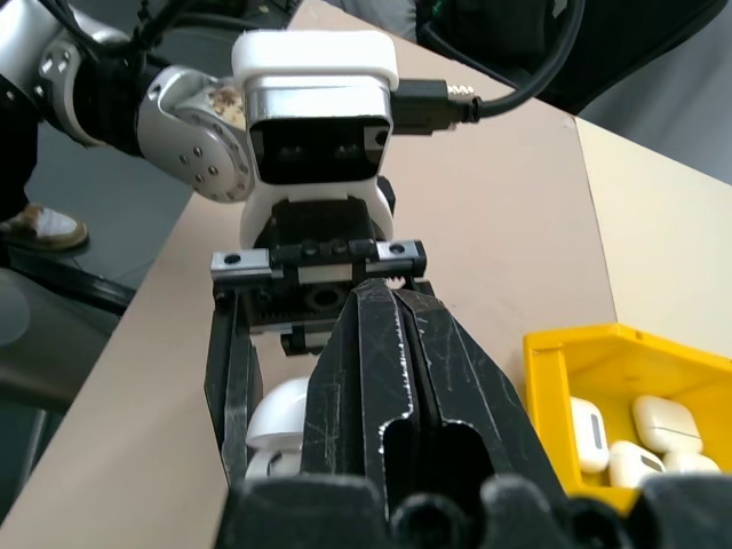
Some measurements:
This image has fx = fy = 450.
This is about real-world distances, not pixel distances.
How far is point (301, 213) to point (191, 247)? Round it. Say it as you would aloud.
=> seven inches
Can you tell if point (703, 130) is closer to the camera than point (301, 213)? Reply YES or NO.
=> NO
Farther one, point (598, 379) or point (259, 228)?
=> point (598, 379)
